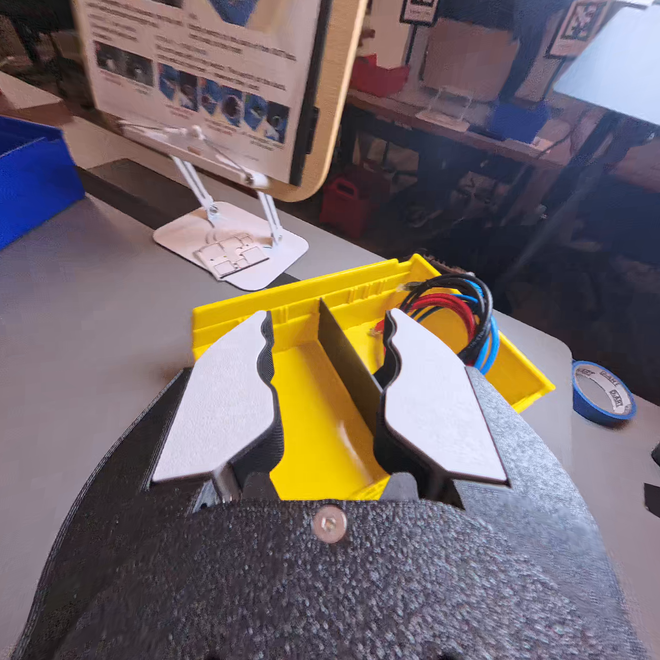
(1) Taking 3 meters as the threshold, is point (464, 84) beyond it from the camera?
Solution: No.
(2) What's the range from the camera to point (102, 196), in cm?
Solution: Approximately 51.7 centimeters.
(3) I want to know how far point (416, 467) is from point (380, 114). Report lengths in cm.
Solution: Approximately 161.3 centimeters.
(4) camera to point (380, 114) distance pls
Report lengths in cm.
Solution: Approximately 128.6 centimeters.
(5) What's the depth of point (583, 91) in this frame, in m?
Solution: Approximately 0.284 meters.
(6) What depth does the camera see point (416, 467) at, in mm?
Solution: Approximately 66 millimeters.
